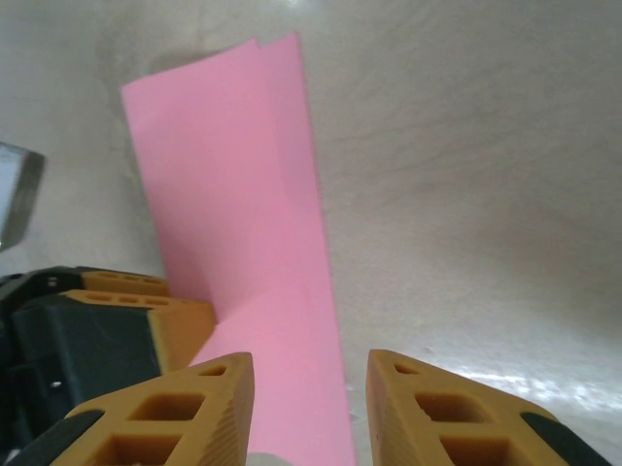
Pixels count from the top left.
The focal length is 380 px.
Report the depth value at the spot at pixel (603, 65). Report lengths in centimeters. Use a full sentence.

The depth of the spot at pixel (603, 65) is 8.4 centimeters.

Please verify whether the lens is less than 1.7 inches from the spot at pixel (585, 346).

no

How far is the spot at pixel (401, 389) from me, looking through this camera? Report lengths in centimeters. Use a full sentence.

The spot at pixel (401, 389) appears at a camera distance of 7.1 centimeters.

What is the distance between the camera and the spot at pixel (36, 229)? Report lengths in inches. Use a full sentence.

The distance from the camera to the spot at pixel (36, 229) is 16.1 inches.

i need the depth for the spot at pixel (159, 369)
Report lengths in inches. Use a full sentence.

Measured from the camera, the spot at pixel (159, 369) is 6.1 inches away.

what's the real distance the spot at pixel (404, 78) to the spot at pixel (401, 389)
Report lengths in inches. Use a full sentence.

The distance from the spot at pixel (404, 78) to the spot at pixel (401, 389) is 3.4 inches.

